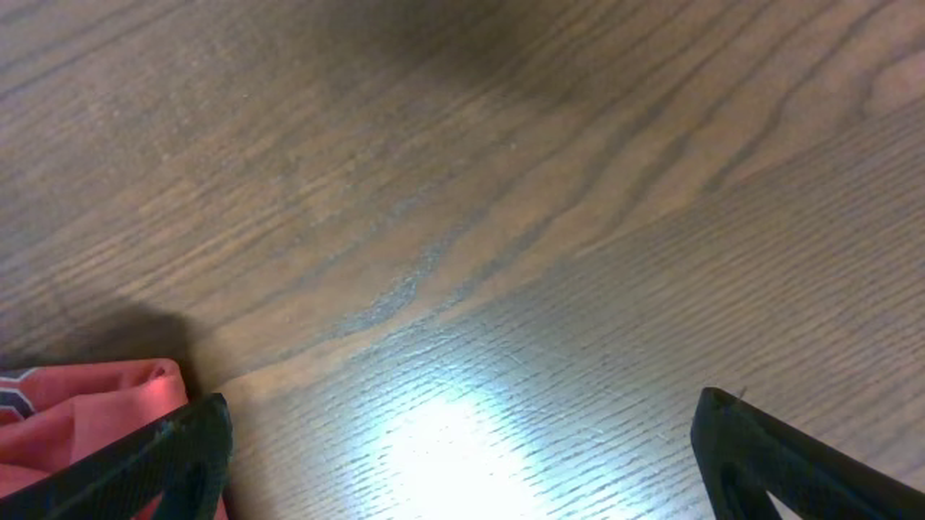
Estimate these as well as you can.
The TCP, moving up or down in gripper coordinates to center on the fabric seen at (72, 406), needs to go 0.09 metres down.
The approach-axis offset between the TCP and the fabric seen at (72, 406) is 0.10 metres.
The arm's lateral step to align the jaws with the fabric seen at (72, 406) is 0.19 metres to the left.
